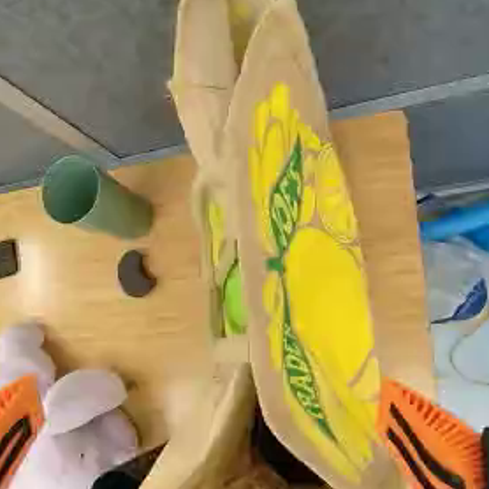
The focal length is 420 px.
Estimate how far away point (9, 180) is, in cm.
83.0
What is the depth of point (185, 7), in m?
0.36
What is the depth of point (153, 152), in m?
0.75
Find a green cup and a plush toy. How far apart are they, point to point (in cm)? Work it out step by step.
Green cup: pixel (118, 211), depth ≈ 58.4 cm
Plush toy: pixel (88, 437), depth ≈ 58.2 cm
Difference across the image ≈ 31.5 cm
Depth difference = 58.4 − 58.2 = 0.2 cm
Straight-line distance = √(difference across the image² + depth difference²) = √(31.5² + 0.2²) = 31.5 cm
